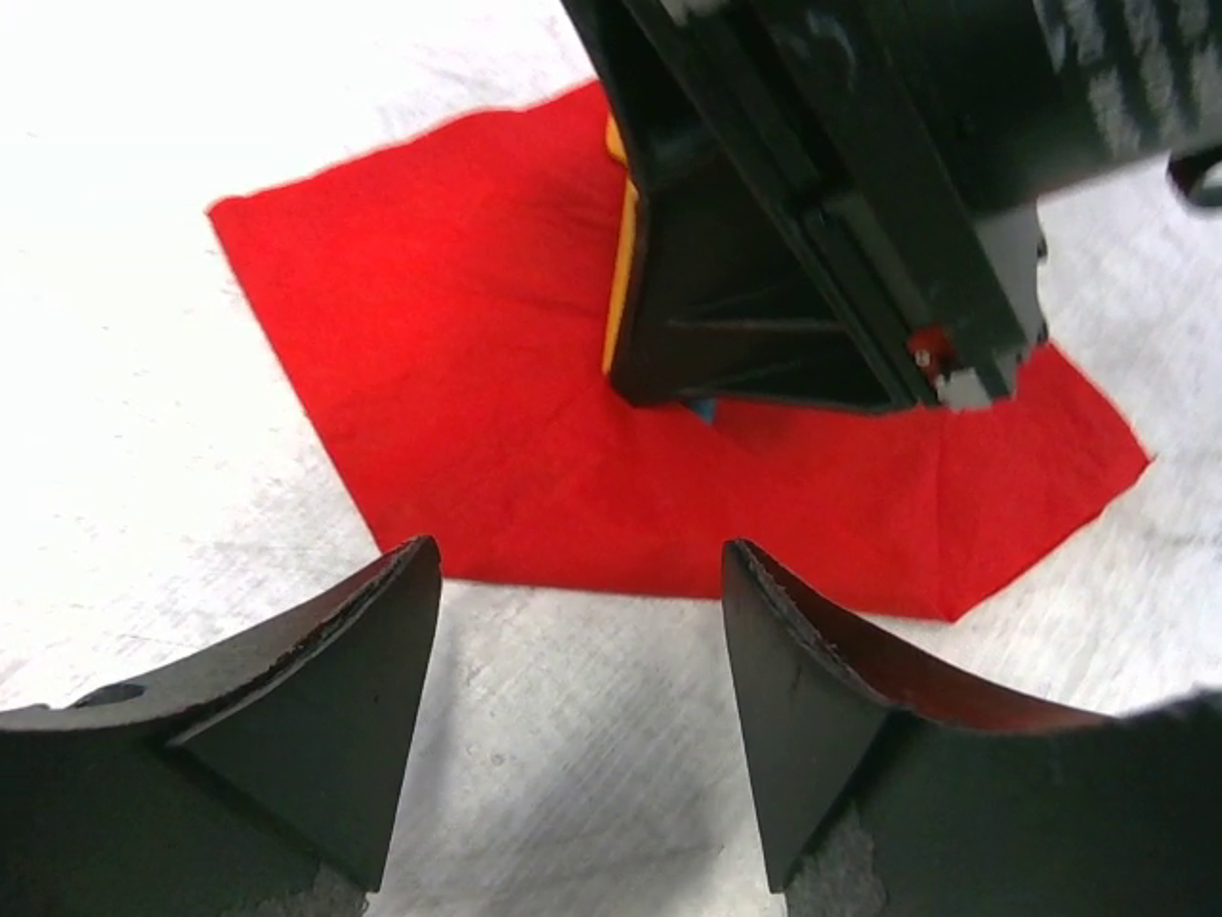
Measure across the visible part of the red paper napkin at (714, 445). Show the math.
Physical span ≈ 23.0 cm
Edges: (270, 191), (983, 599)
Span in pixels = √((983 - 270)² + (599 - 191)²) = 821 px
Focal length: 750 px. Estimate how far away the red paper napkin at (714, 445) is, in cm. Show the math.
Depth = focal length · physical span / span in pixels = 750 · 23.0 / 821 = 21.0 cm
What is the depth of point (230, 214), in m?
0.21
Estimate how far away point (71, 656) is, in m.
0.17
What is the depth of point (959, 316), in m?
0.11
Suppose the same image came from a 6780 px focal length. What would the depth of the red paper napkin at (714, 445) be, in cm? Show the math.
Depth = focal length · physical span / span in pixels = 6780 · 23.0 / 821 = 189.9 cm
